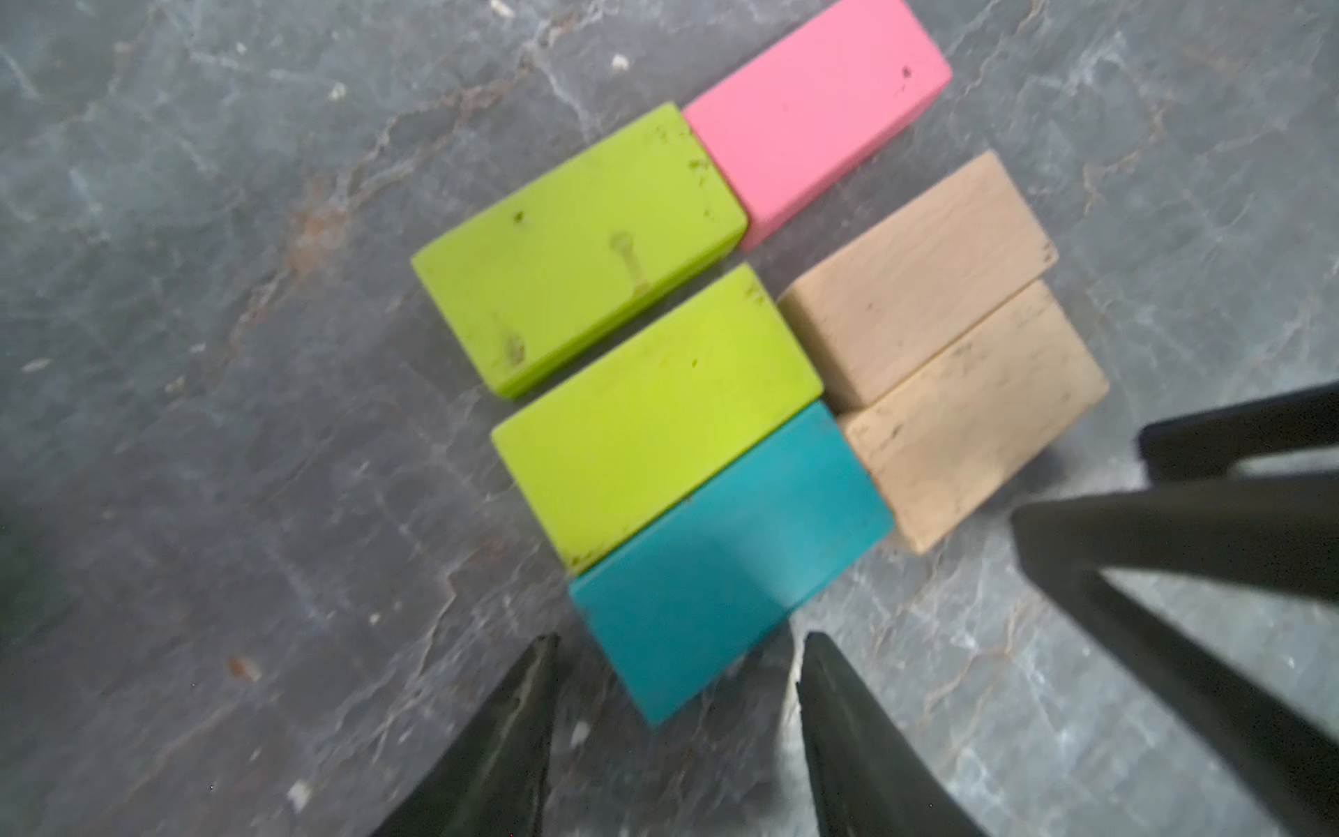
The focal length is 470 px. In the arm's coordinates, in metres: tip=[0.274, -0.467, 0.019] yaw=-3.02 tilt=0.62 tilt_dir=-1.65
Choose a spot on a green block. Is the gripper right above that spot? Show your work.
Green block: pixel (593, 242)
Where the gripper would land: (675, 670)
Offset right in the picture ≈ -0.017 m
Offset up in the picture ≈ 0.080 m
Picture right, in the arm's axes = (cos(yaw), sin(yaw)) = (cos(-3.02), sin(-3.02)) = (-0.993, -0.121)
Picture up, in the arm's axes = (-sin(yaw), cos(yaw)) = (0.121, -0.993)
Move = offset right × picture right + offset up × picture up = -0.017 × (-0.993, -0.121) + 0.080 × (0.121, -0.993) = (0.027, -0.077) m
New position = tip + move = (0.274, -0.467) + (0.027, -0.077) = (0.301, -0.544) m
Length of the move = √(0.027² + (-0.077)²) = 0.082 m
Lined up (within 0.02 m)? 0.082 ≥ 0.02, so no
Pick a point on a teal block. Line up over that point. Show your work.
Teal block: pixel (708, 577)
Where the gripper would land: (675, 670)
Offset right in the picture ≈ 0.005 m
Offset up in the picture ≈ 0.019 m
Picture right, in the arm's axes = (cos(yaw), sin(yaw)) = (cos(-3.02), sin(-3.02)) = (-0.993, -0.121)
Picture up, in the arm's axes = (-sin(yaw), cos(yaw)) = (0.121, -0.993)
Move = offset right × picture right + offset up × picture up = 0.005 × (-0.993, -0.121) + 0.019 × (0.121, -0.993) = (-0.003, -0.019) m
New position = tip + move = (0.274, -0.467) + (-0.003, -0.019) = (0.271, -0.486) m
Length of the move = √((-0.003)² + (-0.019)²) = 0.019 m
Already lined up (within 0.02 m)? 0.019 < 0.02, so yes
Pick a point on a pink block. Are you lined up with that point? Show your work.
Pink block: pixel (820, 100)
Where the gripper would land: (675, 670)
Offset right in the picture ≈ 0.031 m
Offset up in the picture ≈ 0.113 m
Picture right, in the arm's axes = (cos(yaw), sin(yaw)) = (cos(-3.02), sin(-3.02)) = (-0.993, -0.121)
Picture up, in the arm's axes = (-sin(yaw), cos(yaw)) = (0.121, -0.993)
Move = offset right × picture right + offset up × picture up = 0.031 × (-0.993, -0.121) + 0.113 × (0.121, -0.993) = (-0.017, -0.116) m
New position = tip + move = (0.274, -0.467) + (-0.017, -0.116) = (0.257, -0.583) m
Length of the move = √((-0.017)² + (-0.116)²) = 0.117 m
Lined up (within 0.02 m)? 0.117 ≥ 0.02, so no
